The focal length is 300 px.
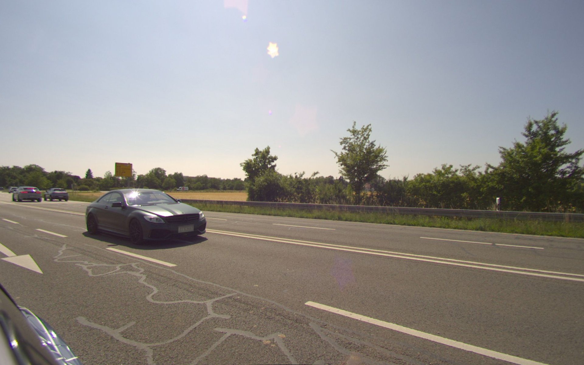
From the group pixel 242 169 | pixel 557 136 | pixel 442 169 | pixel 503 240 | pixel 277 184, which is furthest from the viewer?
pixel 242 169

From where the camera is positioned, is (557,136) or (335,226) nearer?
(335,226)

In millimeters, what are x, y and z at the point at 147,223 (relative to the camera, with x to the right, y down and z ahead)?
(-3934, 1157, 8556)

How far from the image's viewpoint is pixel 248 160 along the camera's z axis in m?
27.9

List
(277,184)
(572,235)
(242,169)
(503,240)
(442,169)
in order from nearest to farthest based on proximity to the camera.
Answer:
(503,240), (572,235), (442,169), (277,184), (242,169)

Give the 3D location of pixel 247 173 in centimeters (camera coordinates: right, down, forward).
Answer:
(-350, -67, 2670)

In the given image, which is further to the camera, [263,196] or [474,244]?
[263,196]

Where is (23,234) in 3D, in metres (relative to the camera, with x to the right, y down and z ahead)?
(-8.72, 1.70, 10.01)

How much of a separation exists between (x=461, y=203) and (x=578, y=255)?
11279 mm

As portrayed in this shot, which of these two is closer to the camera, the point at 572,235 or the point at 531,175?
the point at 572,235

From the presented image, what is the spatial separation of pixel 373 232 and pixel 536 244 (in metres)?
4.45

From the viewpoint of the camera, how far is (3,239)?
904 centimetres

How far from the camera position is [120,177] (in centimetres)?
4091

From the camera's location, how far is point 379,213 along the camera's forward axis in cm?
1493

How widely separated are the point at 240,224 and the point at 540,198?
14.9 m

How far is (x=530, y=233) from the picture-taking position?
1100 cm

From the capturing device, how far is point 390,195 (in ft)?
65.3

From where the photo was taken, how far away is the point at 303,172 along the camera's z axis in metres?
25.0

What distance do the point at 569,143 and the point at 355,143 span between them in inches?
455

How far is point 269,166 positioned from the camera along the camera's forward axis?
2771cm

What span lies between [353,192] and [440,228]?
10131mm

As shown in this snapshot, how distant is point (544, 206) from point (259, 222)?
1431cm

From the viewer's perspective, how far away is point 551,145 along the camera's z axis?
50.3 ft
